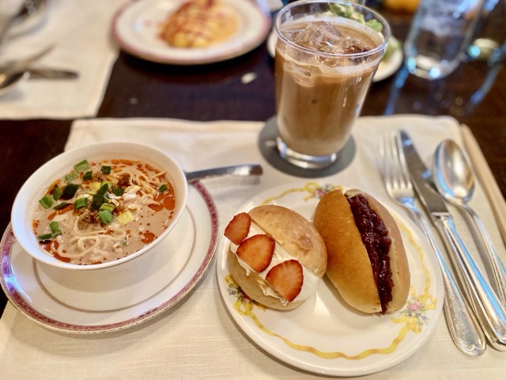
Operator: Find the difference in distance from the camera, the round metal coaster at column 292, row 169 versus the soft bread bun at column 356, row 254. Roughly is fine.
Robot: 13 cm farther.
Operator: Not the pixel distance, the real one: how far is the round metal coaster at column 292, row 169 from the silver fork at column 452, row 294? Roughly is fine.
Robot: Close to 19 cm.
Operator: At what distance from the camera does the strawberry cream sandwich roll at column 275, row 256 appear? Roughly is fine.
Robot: I'd say 38 cm.
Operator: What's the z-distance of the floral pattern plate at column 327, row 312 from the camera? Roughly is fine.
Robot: That's 39 cm.
